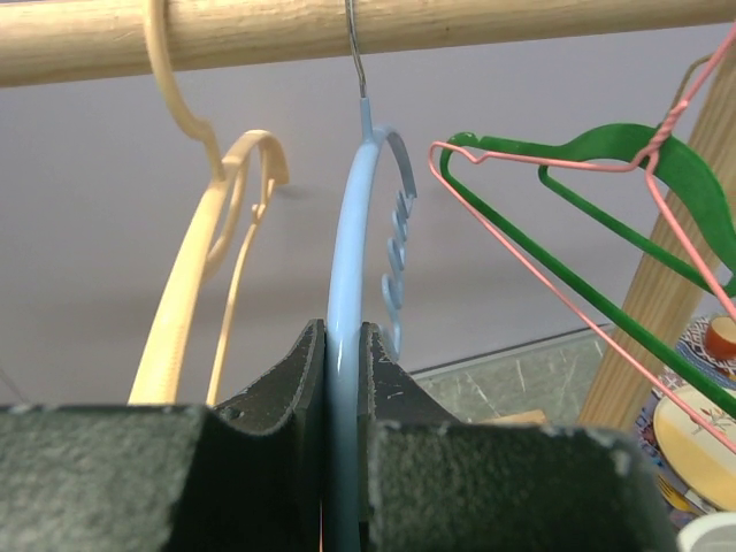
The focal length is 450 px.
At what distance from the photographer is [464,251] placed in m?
0.62

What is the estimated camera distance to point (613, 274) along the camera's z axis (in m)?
0.74

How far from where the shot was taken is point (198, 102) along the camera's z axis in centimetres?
40.5

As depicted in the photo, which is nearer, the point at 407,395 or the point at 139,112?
the point at 407,395

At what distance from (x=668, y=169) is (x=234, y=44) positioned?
0.23 meters

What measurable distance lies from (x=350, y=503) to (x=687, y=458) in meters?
0.68

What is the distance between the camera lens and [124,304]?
508 mm

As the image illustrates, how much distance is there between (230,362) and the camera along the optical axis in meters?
0.61

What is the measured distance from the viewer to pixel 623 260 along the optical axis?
0.73 m

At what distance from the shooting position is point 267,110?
0.43 metres

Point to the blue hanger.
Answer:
(345, 288)

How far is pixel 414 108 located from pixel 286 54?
1.026ft

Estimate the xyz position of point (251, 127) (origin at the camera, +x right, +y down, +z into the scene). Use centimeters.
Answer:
(-11.1, -14.7, 43.4)

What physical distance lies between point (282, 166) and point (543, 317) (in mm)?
531

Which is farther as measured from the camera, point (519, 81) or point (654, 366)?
point (519, 81)

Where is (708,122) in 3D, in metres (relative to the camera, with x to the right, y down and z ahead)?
(0.206, -0.094, 0.268)

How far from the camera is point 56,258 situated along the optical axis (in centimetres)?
45.1

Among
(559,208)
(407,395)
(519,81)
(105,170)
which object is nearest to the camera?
(407,395)
